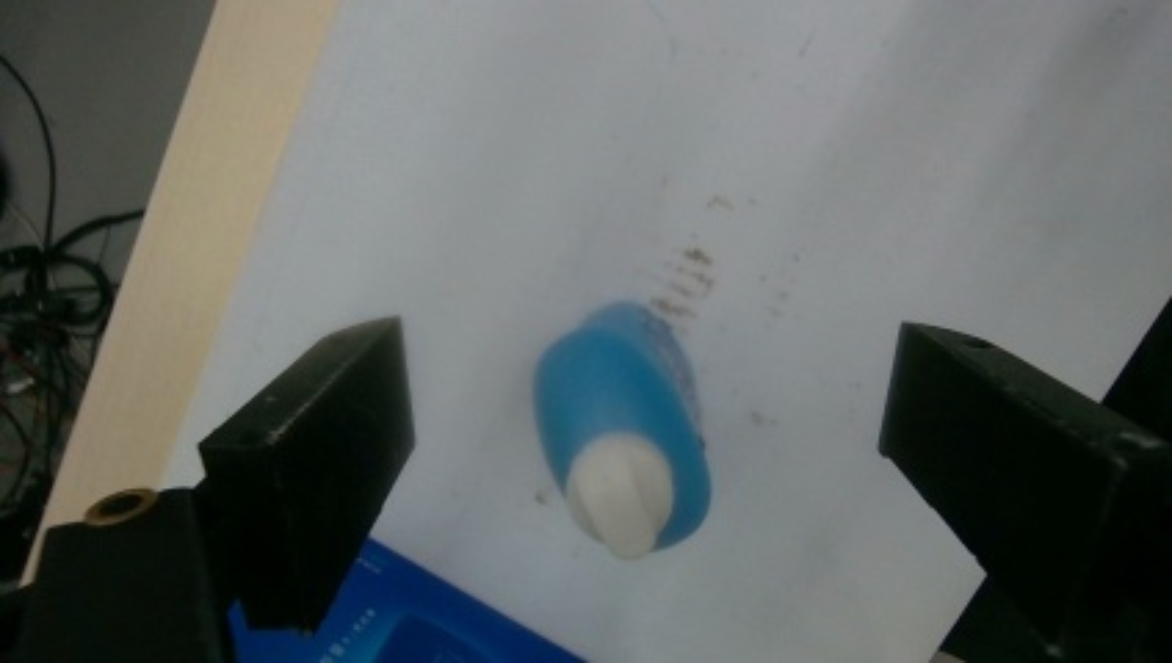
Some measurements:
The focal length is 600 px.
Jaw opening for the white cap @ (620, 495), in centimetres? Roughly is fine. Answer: It measures about 3 centimetres.
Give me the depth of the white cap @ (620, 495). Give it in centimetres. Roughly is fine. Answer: Somewhere near 17 centimetres.
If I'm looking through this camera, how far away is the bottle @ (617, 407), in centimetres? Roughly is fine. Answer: 20 centimetres.
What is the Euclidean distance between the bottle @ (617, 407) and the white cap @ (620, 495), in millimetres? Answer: Approximately 35 millimetres.
